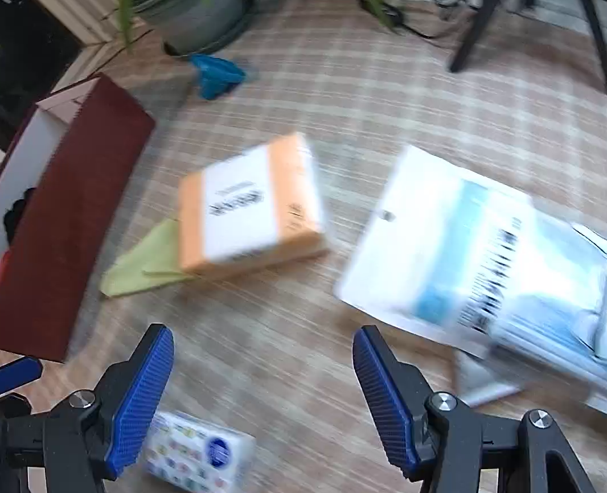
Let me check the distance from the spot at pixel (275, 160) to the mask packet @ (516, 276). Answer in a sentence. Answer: The distance is about 17.3 centimetres.
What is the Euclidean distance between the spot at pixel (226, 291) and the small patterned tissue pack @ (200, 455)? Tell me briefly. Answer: Approximately 12.6 centimetres.
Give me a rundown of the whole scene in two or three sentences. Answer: A gripper's black and blue fingers reach in from the bottom over a surface with a checked pattern. Spread out on it are an orange and white pack on a yellow-green cloth, some packets with blue and white parts, a small white pack with colored dots and a dark red open box. A plant pot, a small blue item and black legs of some stand are toward the back.
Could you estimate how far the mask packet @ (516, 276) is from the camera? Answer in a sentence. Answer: It's roughly 17.8 centimetres from the lens.
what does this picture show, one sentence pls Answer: A gripper's view of assorted packaged items, an open box and a plant pot scattered on a checked surface.
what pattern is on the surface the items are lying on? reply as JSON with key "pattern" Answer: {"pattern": "plaid"}
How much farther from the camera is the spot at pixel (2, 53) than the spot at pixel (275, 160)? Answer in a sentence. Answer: The gap is 15.8 centimetres.
